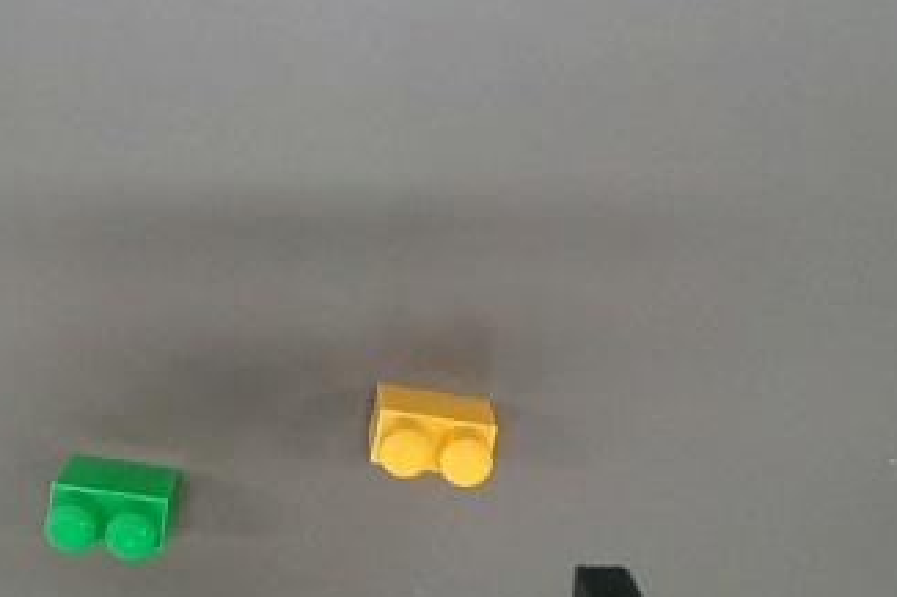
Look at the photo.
### Is the green two-stud brick @ 116,510 under 100 mm across? Write 1 for yes and 0 for no.
1

### For the green two-stud brick @ 116,510 to end up at the yellow block @ 433,436, does it shift right or left?
Right

### From this view, does the yellow block @ 433,436 appear wider than 100 mm? Write 1 for yes and 0 for no.
0

